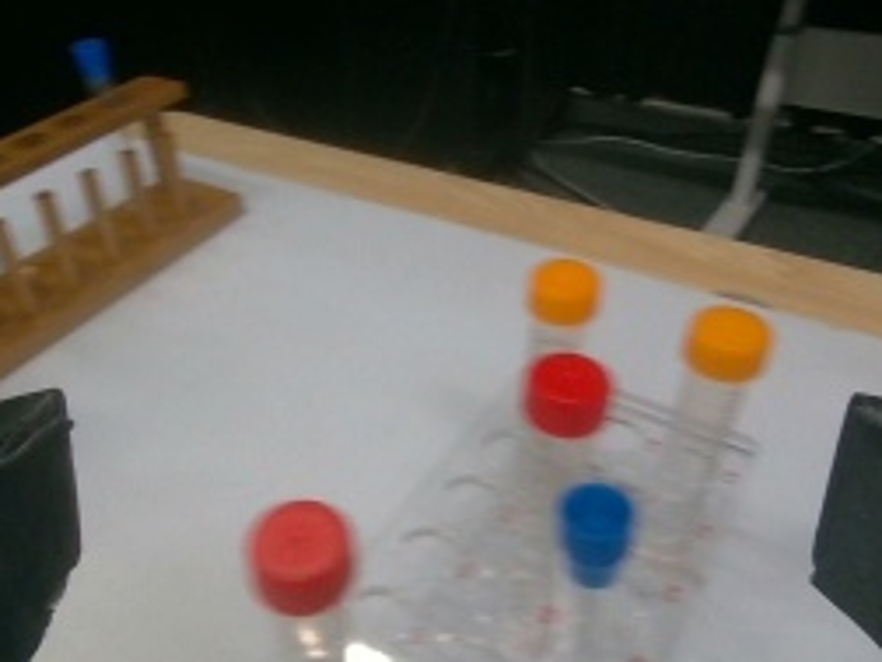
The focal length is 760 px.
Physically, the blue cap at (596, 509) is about two centimetres in length.
